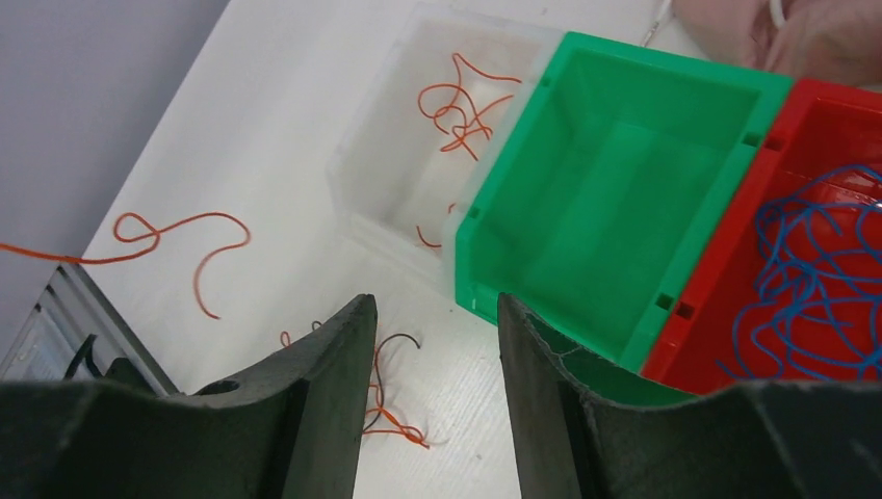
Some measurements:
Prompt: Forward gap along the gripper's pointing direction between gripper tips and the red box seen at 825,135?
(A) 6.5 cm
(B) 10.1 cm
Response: (B) 10.1 cm

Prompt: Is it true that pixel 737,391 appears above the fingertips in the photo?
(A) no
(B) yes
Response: (A) no

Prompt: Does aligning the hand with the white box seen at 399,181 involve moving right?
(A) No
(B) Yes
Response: (A) No

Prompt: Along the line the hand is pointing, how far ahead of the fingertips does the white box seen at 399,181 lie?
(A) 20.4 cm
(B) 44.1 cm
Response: (A) 20.4 cm

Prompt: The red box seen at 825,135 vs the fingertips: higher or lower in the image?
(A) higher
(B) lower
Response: (A) higher

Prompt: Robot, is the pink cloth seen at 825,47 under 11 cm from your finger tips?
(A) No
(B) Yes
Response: (A) No

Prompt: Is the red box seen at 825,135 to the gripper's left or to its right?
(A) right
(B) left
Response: (A) right

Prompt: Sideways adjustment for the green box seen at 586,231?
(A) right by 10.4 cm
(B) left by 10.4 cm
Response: (A) right by 10.4 cm

